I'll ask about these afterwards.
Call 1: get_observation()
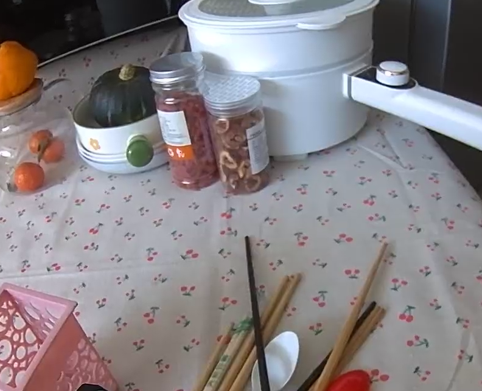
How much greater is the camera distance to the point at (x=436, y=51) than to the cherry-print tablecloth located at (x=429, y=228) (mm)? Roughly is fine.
209 mm
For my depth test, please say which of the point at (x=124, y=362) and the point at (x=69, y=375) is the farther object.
the point at (x=124, y=362)
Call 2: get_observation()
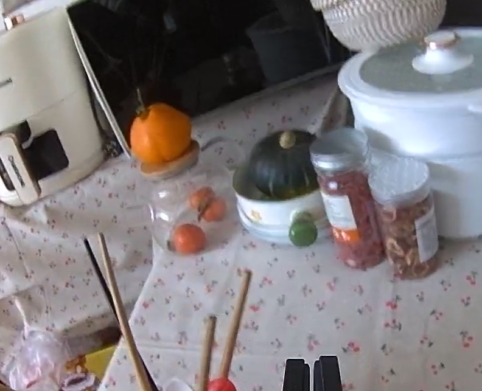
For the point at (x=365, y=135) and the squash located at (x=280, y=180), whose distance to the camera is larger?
the squash located at (x=280, y=180)
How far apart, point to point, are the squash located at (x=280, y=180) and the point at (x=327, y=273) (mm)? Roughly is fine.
125 mm
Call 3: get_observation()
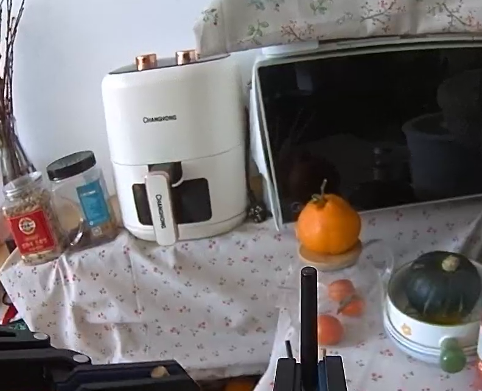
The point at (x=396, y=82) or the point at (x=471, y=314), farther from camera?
the point at (x=396, y=82)
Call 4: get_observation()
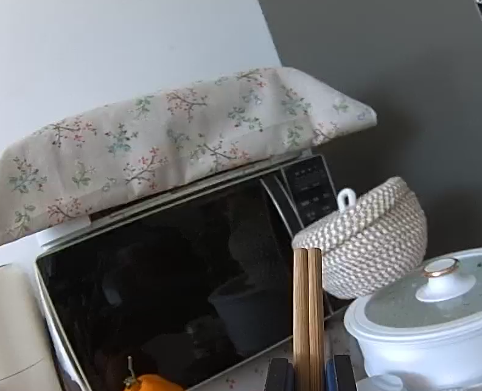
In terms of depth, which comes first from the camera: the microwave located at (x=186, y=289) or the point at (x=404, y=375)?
the point at (x=404, y=375)
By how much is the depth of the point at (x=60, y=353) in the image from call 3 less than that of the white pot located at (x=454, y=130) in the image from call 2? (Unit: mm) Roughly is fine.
196 mm
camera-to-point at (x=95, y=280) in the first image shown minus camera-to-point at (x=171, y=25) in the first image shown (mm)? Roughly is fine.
-337 mm
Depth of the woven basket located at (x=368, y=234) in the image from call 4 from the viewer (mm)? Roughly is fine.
492 mm
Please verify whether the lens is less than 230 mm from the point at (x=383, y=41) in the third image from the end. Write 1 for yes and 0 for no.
0
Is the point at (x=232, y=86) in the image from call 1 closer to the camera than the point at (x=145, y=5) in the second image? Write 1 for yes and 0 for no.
1
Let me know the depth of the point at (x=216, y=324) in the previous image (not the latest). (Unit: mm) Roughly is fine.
777 mm
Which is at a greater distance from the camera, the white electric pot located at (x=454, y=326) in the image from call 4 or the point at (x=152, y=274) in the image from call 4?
the point at (x=152, y=274) in the image from call 4
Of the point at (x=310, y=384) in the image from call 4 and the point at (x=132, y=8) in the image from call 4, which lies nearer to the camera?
the point at (x=310, y=384) in the image from call 4
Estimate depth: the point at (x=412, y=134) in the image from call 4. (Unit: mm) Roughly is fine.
761 mm
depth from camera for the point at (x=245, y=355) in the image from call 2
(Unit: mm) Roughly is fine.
445 mm
